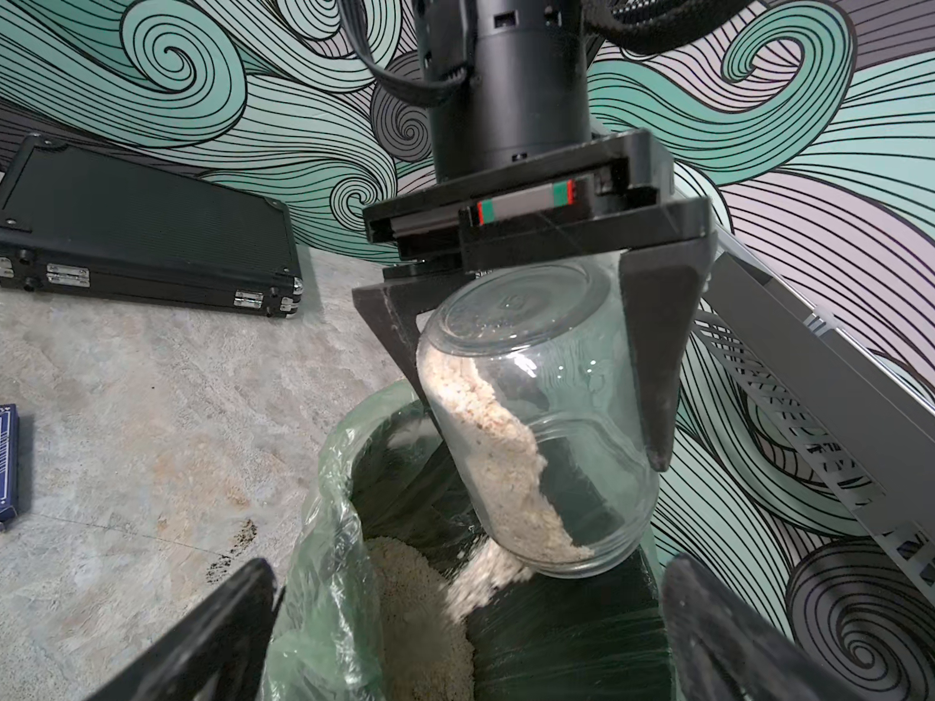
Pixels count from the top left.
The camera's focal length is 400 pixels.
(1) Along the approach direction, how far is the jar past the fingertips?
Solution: 0.04 m
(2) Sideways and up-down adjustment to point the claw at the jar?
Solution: 0.02 m to the right, then 0.03 m up
